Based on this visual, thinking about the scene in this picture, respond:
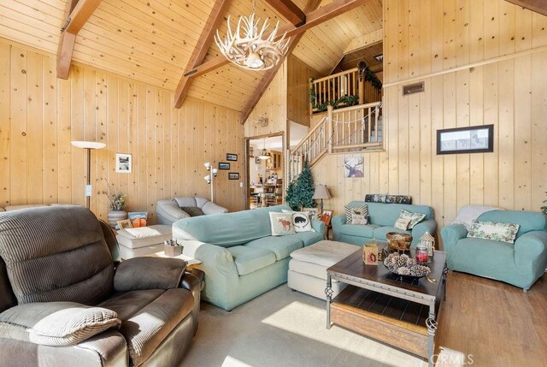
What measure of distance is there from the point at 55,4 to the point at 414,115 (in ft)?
19.4

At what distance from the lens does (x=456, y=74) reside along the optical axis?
4434 millimetres

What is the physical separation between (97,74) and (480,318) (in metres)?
6.33

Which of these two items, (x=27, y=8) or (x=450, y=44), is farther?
(x=450, y=44)

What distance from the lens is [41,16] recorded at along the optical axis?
3619 millimetres

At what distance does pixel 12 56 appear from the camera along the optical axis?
376 cm

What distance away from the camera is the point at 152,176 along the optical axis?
5395mm

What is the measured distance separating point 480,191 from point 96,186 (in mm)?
6506

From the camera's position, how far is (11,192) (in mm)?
3758

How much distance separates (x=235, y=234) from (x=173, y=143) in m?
3.45

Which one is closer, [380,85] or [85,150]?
[85,150]

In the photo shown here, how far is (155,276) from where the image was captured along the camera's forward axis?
6.15 ft

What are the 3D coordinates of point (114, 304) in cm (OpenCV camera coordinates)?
(-103, 78, 167)

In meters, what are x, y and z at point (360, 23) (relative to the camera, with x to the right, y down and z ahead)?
(2.20, -4.05, 6.60)

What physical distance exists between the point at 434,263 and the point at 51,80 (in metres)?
5.78

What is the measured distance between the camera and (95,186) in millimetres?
4598

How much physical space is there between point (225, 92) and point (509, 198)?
5.99 metres

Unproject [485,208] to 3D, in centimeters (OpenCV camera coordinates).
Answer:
(319, 37, 391)

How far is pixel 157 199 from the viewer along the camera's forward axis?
546 centimetres

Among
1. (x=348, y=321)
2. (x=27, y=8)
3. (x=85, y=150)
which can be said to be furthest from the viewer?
(x=85, y=150)

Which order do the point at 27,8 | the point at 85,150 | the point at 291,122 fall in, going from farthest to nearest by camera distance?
the point at 291,122 > the point at 85,150 > the point at 27,8

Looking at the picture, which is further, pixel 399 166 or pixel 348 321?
pixel 399 166

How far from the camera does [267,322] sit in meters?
2.28
